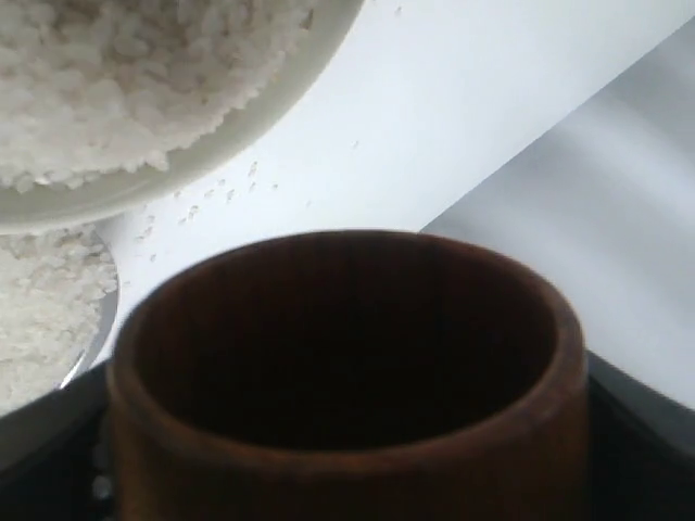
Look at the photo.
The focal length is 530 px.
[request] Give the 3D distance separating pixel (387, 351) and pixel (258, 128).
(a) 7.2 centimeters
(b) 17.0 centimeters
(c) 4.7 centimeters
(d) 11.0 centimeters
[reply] a
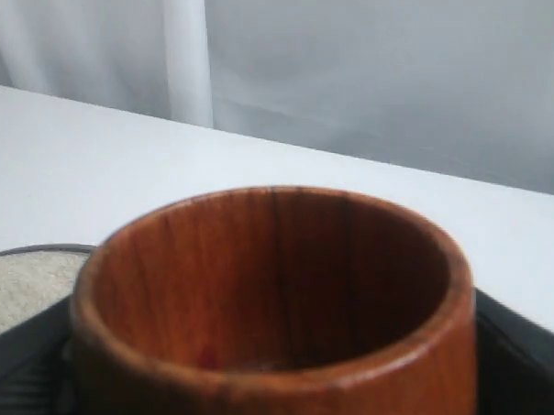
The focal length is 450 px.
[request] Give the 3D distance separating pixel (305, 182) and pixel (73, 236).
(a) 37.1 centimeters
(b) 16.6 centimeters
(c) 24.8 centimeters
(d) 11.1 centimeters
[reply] c
